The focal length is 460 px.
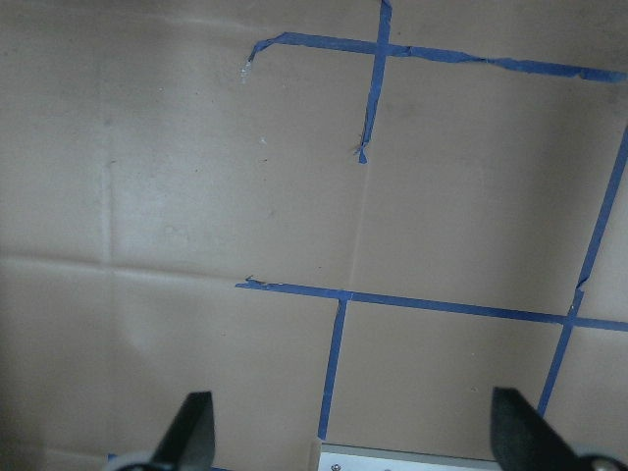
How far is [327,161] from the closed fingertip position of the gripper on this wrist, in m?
0.30

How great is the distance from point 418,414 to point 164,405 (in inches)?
11.45

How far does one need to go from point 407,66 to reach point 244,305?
0.28 m

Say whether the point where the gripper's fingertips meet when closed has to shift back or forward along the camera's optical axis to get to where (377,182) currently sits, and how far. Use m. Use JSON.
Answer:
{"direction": "forward", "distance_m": 0.279}

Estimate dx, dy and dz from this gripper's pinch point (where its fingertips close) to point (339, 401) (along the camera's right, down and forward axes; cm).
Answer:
(1.4, 13.0, 35.6)

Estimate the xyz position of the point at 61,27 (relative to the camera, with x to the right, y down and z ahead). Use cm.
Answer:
(-22.8, -18.6, 40.6)

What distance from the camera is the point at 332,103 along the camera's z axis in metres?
0.42

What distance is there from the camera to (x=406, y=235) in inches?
17.91

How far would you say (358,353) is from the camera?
497 millimetres

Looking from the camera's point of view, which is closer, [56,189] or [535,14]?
[535,14]

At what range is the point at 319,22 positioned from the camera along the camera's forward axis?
39.9cm

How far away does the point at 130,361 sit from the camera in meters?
0.51

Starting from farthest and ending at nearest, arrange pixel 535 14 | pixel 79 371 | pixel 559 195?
pixel 79 371 → pixel 559 195 → pixel 535 14

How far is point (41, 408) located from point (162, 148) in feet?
1.14

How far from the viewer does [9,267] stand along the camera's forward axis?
1.568ft

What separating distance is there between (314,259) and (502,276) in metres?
0.19

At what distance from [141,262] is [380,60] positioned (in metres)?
0.31

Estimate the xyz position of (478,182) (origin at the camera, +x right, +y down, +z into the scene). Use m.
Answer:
(0.155, -0.051, 0.436)

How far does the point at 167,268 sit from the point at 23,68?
22.8 centimetres

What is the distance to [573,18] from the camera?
39.1cm

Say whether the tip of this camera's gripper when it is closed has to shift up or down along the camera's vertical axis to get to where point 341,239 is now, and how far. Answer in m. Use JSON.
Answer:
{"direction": "up", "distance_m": 0.053}

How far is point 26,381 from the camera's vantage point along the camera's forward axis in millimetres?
520

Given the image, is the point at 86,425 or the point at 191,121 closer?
the point at 191,121

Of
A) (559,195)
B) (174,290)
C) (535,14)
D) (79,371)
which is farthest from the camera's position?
(79,371)

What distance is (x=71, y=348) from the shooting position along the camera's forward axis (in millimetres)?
505

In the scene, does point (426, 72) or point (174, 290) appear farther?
point (174, 290)

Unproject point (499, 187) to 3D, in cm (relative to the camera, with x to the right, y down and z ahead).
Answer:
(17.6, -4.6, 43.7)
